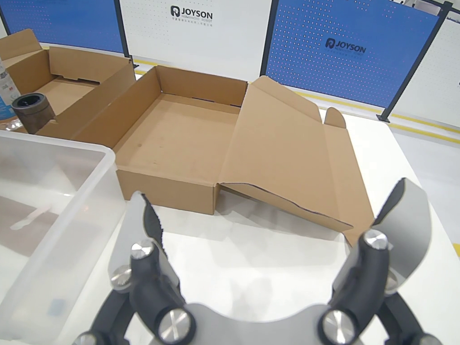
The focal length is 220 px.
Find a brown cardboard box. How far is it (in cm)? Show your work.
Position in the image: (178, 132)
Opposite edges: (95, 117), (359, 170)
Apparent span = sqrt((359 - 95)^2 + (170 - 117)^2) = 269 px
Real span ≈ 48.1 cm
Depth = focal length * real span / apparent span = 220 * 48.1 / 269 = 39.3 cm
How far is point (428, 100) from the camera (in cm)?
221.6
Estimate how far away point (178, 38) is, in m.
2.13
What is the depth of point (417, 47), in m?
1.90
